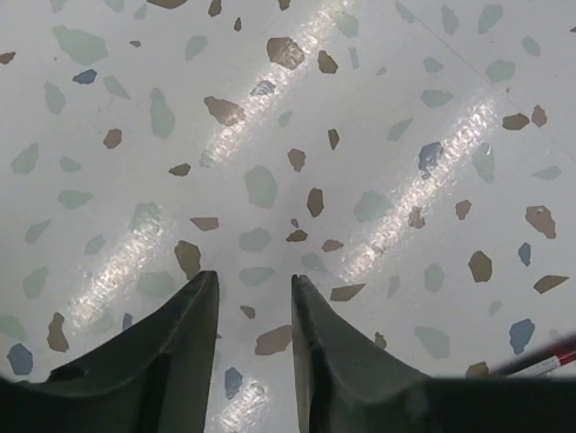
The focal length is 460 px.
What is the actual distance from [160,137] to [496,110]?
0.550ft

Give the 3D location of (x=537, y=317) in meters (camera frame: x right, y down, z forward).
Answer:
(0.129, 0.052, 0.239)

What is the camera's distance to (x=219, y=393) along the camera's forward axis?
0.752ft

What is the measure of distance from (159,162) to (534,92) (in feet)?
0.626

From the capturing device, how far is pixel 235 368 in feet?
0.752

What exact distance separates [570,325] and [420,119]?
13.3cm

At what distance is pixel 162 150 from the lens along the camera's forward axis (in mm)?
220

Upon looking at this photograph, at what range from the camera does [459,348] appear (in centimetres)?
23.7

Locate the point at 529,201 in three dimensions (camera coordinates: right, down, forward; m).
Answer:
(0.123, -0.008, 0.235)

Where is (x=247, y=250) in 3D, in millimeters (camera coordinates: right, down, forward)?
(-20, 16, 226)

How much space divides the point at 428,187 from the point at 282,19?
110 mm

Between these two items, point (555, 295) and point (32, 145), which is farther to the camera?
point (555, 295)

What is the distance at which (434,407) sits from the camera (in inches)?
1.28

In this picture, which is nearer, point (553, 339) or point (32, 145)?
point (32, 145)

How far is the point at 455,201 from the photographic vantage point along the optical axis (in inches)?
9.13

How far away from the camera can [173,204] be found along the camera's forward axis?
22.2 centimetres

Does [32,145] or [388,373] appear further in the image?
[32,145]

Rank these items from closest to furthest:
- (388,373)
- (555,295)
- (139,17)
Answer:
1. (388,373)
2. (139,17)
3. (555,295)

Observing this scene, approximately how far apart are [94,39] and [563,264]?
260mm

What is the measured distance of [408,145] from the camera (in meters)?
0.228

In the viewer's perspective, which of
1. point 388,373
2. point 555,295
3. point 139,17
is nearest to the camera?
point 388,373

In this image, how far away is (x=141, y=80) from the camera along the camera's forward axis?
0.712ft
